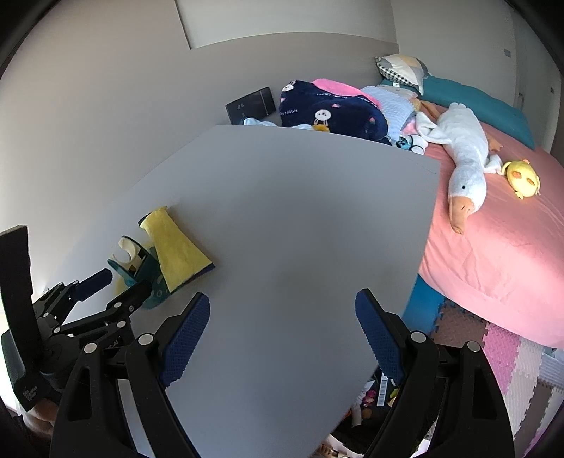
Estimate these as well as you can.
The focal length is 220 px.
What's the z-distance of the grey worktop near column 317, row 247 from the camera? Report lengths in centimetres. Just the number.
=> 18
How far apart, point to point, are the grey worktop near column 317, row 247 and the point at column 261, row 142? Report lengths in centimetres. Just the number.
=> 24
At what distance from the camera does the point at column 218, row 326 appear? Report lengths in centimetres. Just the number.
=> 15
